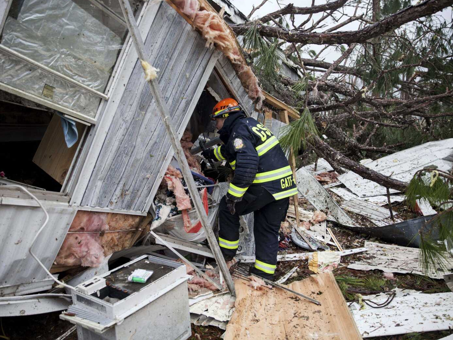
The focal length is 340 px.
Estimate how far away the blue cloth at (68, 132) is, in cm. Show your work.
Edge pixels: (59, 113), (70, 148)
Real size ≈ 27.4 cm
Size in the image = sqrt((70 - 59)^2 + (148 - 113)^2) = 37 px
Depth = focal length * real size / size in the image = 340 * 27.4 / 37 = 251.8 cm
